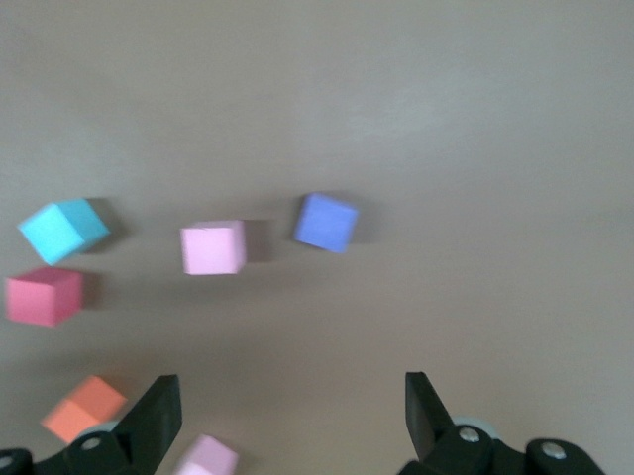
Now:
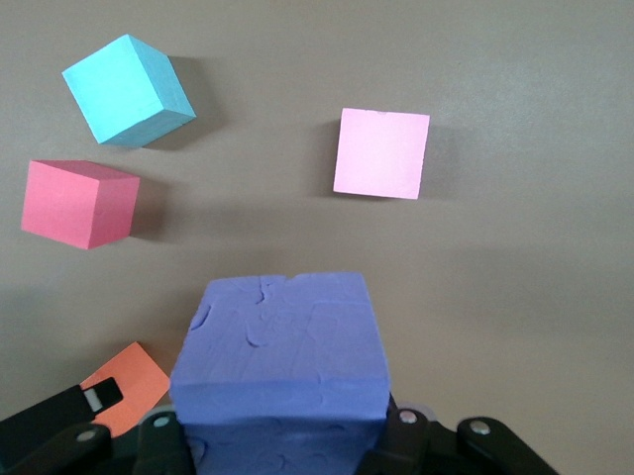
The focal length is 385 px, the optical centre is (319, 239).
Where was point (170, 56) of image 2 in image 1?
[88, 199]
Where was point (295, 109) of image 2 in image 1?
[169, 220]
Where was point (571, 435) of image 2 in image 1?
[379, 393]
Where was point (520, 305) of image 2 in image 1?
[329, 318]
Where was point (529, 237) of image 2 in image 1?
[324, 277]
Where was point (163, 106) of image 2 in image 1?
[83, 238]
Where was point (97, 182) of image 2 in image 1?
[50, 286]
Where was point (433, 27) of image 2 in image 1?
[240, 164]
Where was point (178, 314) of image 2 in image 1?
[121, 354]
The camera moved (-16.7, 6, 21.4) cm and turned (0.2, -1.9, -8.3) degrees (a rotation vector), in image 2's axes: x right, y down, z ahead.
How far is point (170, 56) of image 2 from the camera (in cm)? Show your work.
Match in image 1: (88, 199)
Lens distortion: small
Corrected for the turn = (88, 199) rotated by (-0.2, 1.9, 8.3) degrees = (113, 170)
Parallax in y = 170 - 56 = 114 px
Pixels from centre = 170 - 239 = -69 px
Depth = (focal length * move down - pixels from centre * move ahead) / parallax = (385 * 6 - (-69) * 21.4) / 114 = (2310 - (-1476.6)) / 114 = 3786.6 / 114 = 33.2 cm
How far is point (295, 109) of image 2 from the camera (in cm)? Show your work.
Match in image 1: (169, 220)
Lens distortion: small
Corrected for the turn = (169, 220) rotated by (-0.2, 1.9, 8.3) degrees = (188, 201)
Parallax in x = 188 - 295 = -107 px
Pixels from centre = 188 - 319 = -131 px
Depth = (focal length * move right - pixels from centre * move ahead) / parallax = (385 * (-16.7) - (-131) * 21.4) / (-107) = (-6429.5 - (-2803.4)) / (-107) = -3626.1 / (-107) = 33.9 cm
